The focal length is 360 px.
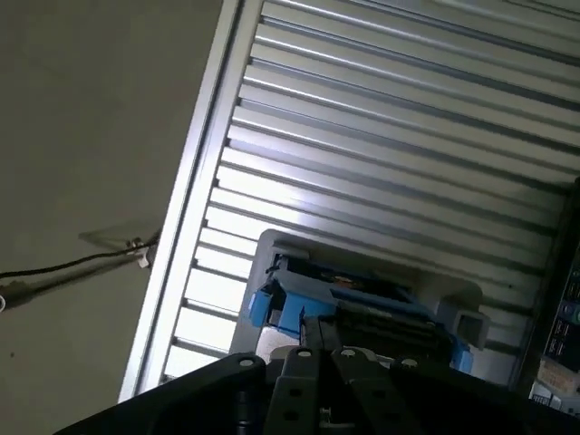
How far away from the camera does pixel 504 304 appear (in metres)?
0.338

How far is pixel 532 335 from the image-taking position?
13.15 inches

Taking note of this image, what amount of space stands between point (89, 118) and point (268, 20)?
100.9 cm

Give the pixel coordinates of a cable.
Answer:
(62,266)

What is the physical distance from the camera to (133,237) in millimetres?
1129

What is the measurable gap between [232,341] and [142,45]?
3.622 feet

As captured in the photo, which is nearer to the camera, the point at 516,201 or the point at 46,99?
the point at 516,201

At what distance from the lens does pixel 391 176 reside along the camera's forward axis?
338 mm

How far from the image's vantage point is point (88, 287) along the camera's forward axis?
115.7cm

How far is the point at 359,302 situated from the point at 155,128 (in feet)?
3.512

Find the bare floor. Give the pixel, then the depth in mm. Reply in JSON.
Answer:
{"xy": [81, 136], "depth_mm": 1129}

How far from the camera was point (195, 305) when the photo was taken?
34.6 centimetres

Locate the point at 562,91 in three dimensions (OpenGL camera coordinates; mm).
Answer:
(255, 123, -332)

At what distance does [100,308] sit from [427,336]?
1.210 metres

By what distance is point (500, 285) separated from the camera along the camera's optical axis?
33.8 centimetres

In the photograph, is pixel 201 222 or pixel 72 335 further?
pixel 72 335

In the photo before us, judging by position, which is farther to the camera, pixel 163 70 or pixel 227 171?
pixel 163 70

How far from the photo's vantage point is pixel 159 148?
3.682ft

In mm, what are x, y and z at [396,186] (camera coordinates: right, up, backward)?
(101, 34, -338)
